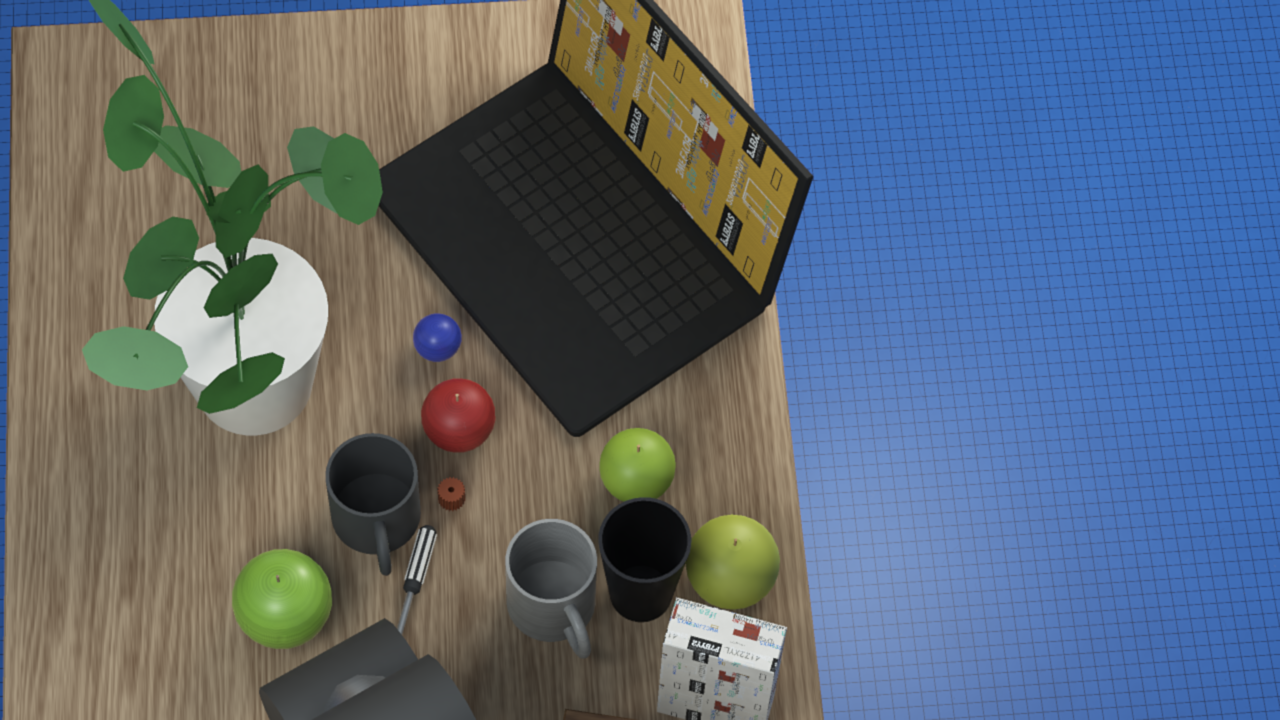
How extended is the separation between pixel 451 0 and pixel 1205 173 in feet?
3.038

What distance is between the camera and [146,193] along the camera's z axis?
2.817 metres

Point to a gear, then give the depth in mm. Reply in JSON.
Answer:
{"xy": [451, 494], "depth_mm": 2669}

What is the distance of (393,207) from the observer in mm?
2804

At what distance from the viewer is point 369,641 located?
2.397 m

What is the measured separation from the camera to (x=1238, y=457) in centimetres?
351.1

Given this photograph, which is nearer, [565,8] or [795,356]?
[565,8]

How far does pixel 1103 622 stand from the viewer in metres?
3.415

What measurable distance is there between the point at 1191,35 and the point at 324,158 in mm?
1690

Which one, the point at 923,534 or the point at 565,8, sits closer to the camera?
the point at 565,8

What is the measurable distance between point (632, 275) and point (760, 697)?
45.1 centimetres

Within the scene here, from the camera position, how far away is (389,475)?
2.691 metres

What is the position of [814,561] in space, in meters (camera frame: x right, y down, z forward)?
(0.193, 0.223, 3.438)

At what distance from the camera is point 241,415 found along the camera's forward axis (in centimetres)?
265.2

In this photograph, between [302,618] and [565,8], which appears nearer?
[302,618]

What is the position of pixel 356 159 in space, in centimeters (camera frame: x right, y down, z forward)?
(-21.6, -15.3, 236.9)

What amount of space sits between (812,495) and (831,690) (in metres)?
0.232

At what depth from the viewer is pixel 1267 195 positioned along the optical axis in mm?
3668

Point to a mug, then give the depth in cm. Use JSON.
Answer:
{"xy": [552, 583], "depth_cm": 265.0}
